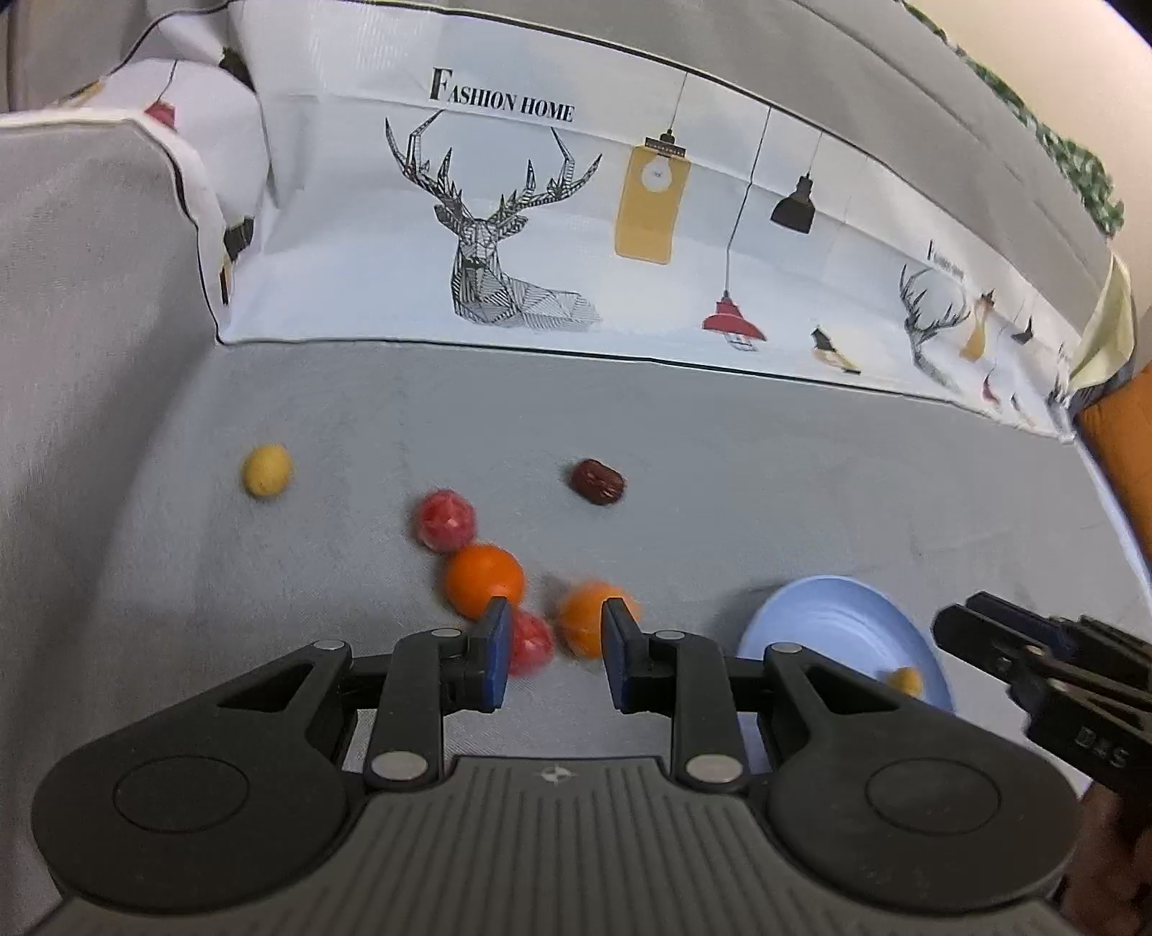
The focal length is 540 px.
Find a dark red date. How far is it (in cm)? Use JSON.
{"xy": [597, 482], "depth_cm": 31.6}
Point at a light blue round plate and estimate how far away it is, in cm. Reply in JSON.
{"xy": [829, 610], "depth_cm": 30.9}
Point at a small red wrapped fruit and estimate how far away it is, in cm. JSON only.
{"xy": [532, 643], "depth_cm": 23.2}
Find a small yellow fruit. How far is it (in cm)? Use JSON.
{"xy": [267, 470], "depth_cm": 24.4}
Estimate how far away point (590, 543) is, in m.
0.30
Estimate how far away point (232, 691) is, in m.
0.07
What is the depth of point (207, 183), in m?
0.22
